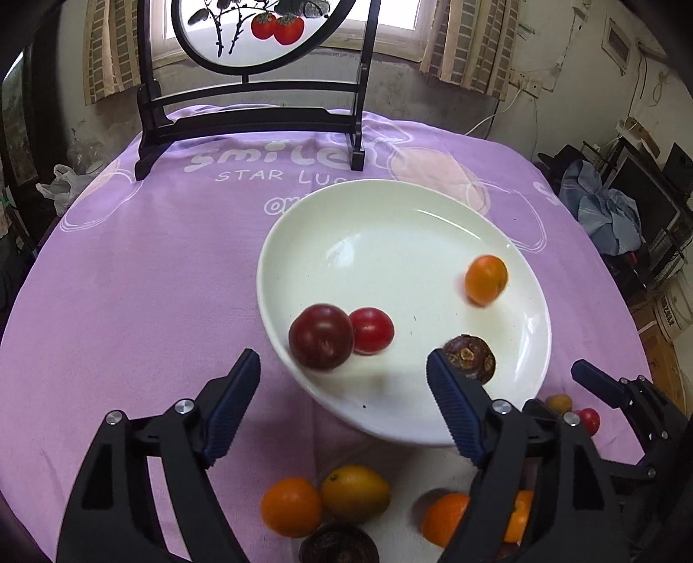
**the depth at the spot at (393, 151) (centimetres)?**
approximately 37.6 cm

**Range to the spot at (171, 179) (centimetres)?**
approximately 28.8 cm

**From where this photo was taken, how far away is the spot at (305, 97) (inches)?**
approximately 31.9 in

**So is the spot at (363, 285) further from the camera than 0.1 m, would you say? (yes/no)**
yes

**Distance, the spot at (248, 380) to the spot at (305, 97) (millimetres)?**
approximately 1032 mm

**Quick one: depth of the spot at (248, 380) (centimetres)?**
approximately 9.8 cm

